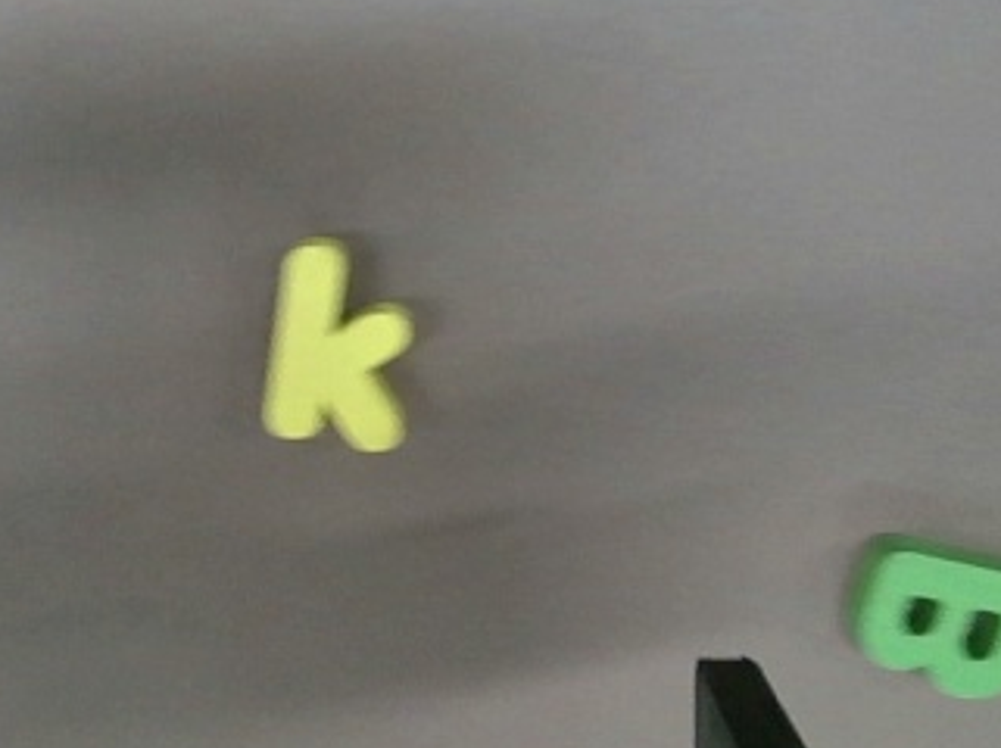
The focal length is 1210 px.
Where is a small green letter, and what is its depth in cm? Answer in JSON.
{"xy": [958, 618], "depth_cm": 20.8}
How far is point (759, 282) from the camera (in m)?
0.204
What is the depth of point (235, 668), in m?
0.218
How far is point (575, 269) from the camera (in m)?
0.203
